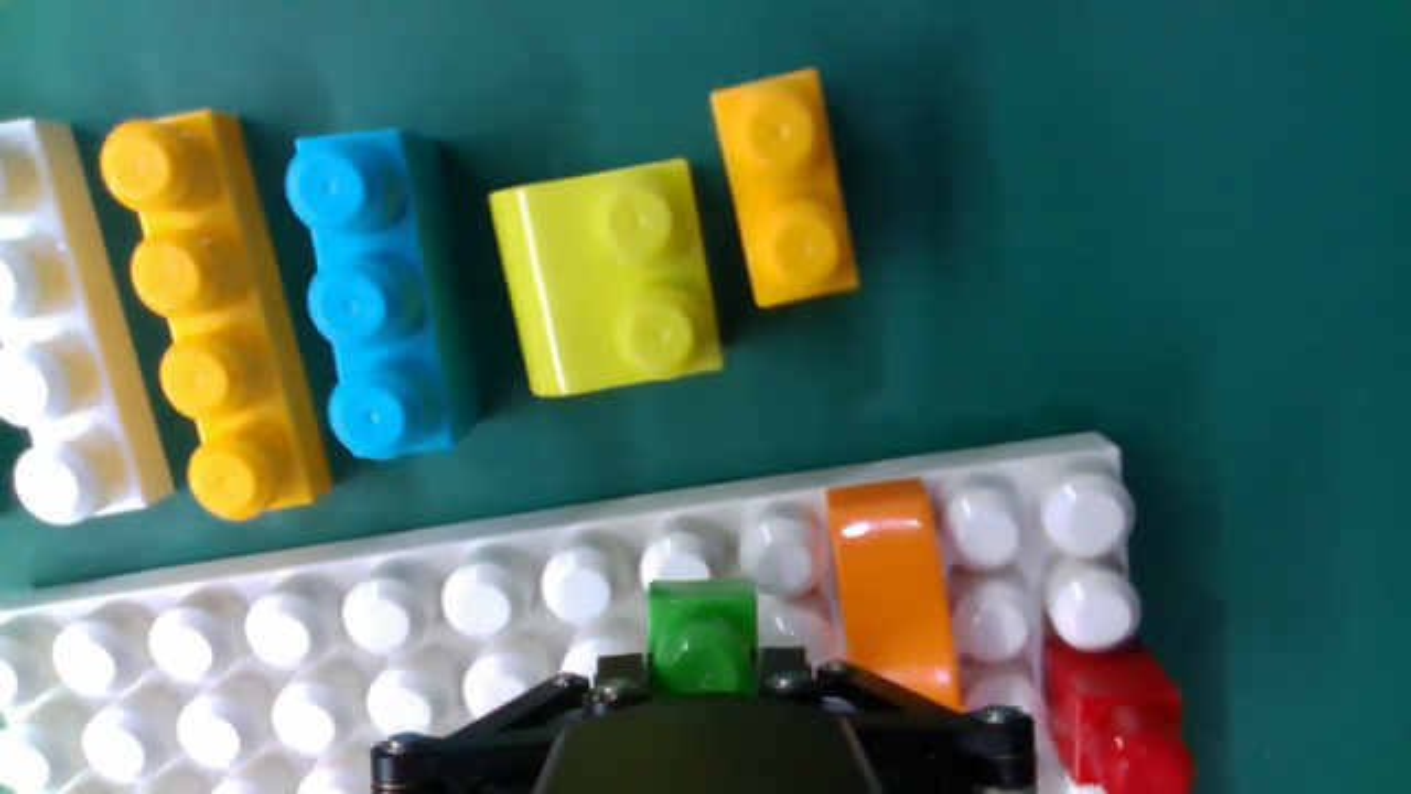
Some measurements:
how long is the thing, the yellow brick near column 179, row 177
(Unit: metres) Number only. 0.120
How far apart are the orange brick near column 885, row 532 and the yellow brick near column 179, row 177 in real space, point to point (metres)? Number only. 0.236
